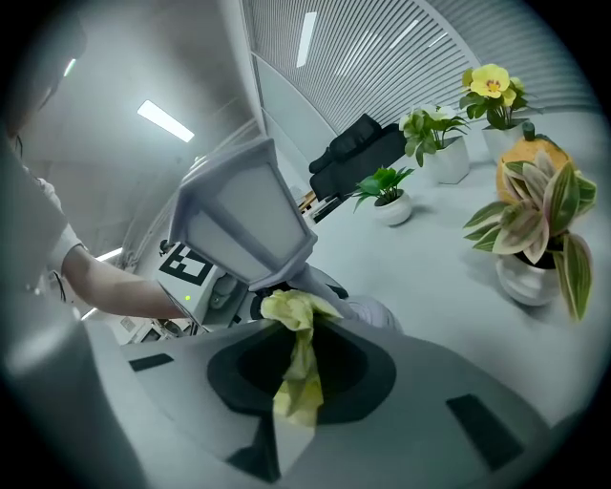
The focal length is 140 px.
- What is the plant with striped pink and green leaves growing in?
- The plant with striped leaves is in a white pot.
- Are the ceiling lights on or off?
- On
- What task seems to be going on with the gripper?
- Handling a crumpled yellow item
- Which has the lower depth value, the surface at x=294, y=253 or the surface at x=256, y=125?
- The surface at x=294, y=253
